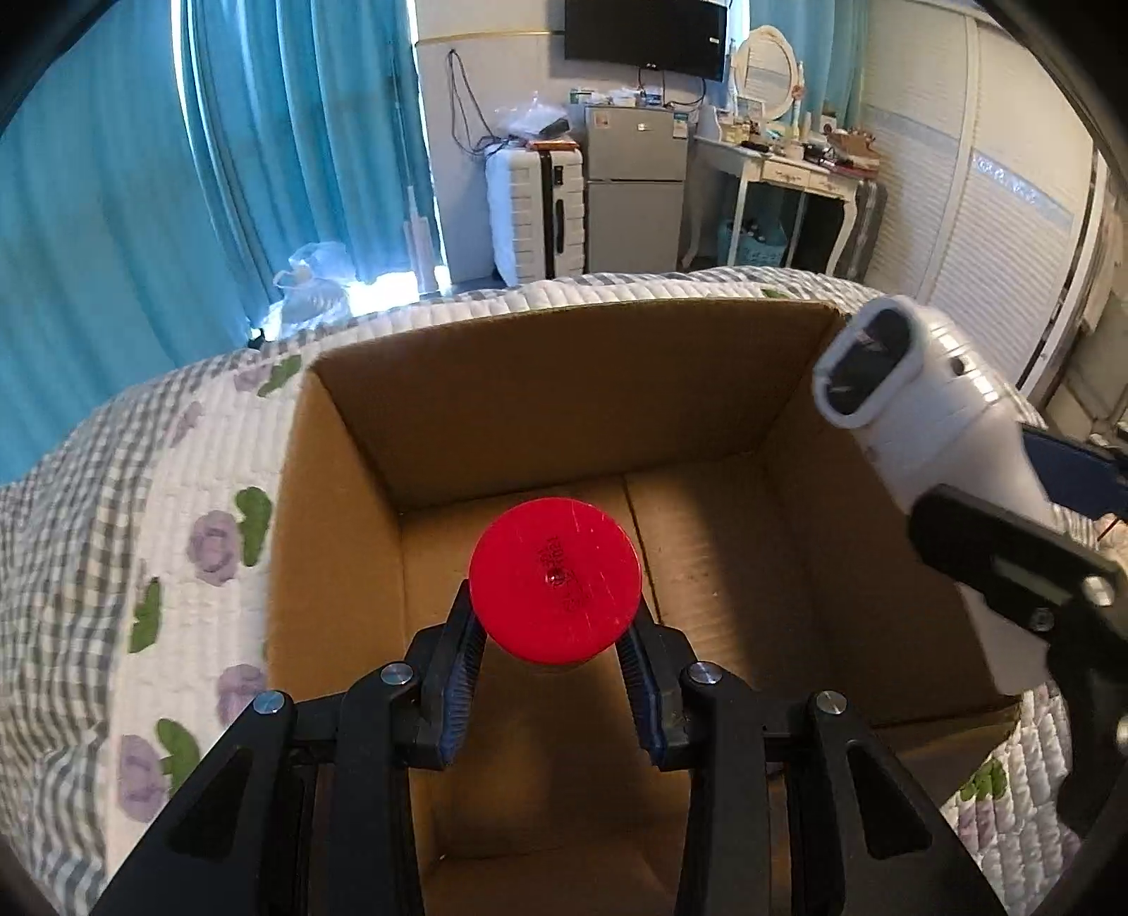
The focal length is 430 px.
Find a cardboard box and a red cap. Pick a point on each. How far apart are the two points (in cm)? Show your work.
Cardboard box: at (667, 415), depth: about 19.1 cm
Red cap: at (554, 567), depth: about 8.5 cm
Gap in the image plane: about 7.1 cm
Depth gap = 19.1 - 8.5 = 10.6 cm
Total distance = sqrt(gap in the image plane^2 + depth gap^2) = sqrt(7.1^2 + 10.6^2) = 12.8 cm
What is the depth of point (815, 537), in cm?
19.1
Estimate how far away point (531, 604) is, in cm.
8.2
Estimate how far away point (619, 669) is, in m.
0.180
